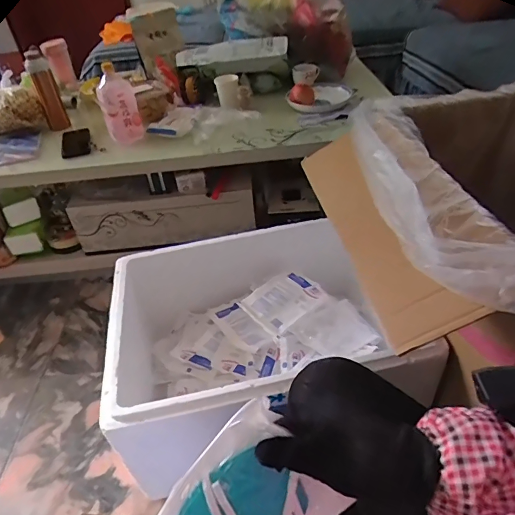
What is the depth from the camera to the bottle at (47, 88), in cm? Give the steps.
Edge pixels: (29, 47), (62, 130)
Real size parallel to the image plane ≈ 26.4 cm
Apparent size = sqrt((62 - 29)^2 + (130 - 47)^2) = 89 px
Focal length ≈ 420 px
Depth = focal length * real size / apparent size = 420 * 26.4 / 89 = 124.6 cm
